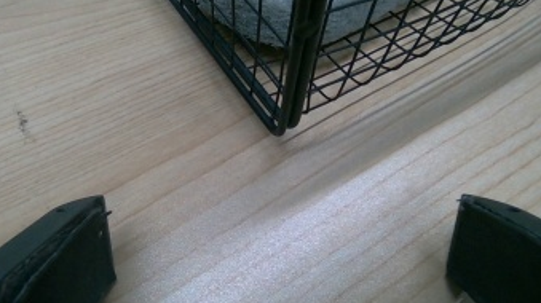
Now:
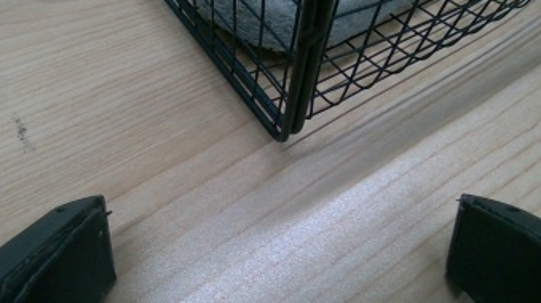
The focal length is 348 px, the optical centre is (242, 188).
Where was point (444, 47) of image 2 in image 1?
[442, 44]
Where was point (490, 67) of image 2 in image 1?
[489, 65]
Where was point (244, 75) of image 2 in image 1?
[243, 70]
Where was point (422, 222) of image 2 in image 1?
[417, 217]
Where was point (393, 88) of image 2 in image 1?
[391, 85]
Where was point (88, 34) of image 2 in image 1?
[90, 28]
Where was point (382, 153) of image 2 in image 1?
[378, 149]
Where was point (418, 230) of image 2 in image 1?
[413, 225]
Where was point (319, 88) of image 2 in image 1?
[317, 83]
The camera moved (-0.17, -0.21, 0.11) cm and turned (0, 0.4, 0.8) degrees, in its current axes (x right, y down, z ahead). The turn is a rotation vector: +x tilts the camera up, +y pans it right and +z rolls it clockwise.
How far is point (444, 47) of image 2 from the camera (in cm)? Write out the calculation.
Same point in image 1: (442, 44)
Lens distortion: small
With the camera's turn undone = (442, 44) rotated by (0, -0.4, -0.8) degrees = (437, 42)
Shift in x = 437 - 444 = -7 px, too small to triangulate
Depth: about 13.5 cm
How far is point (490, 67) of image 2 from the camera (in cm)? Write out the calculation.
Same point in image 1: (489, 65)
Lens distortion: small
With the camera's turn undone = (489, 65) rotated by (0, -0.4, -0.8) degrees = (484, 62)
Shift in x = 484 - 490 = -6 px, too small to triangulate
Depth: about 13.1 cm
